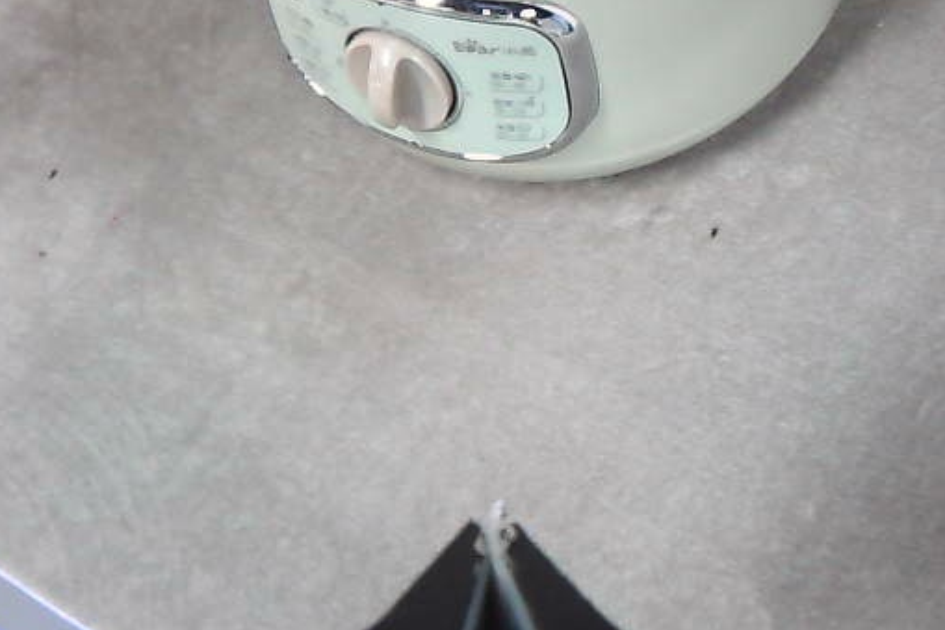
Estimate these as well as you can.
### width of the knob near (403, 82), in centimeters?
Approx. 2.6 cm.

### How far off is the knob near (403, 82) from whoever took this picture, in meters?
Approx. 0.273 m.

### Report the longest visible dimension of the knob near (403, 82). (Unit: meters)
Approx. 0.039 m.

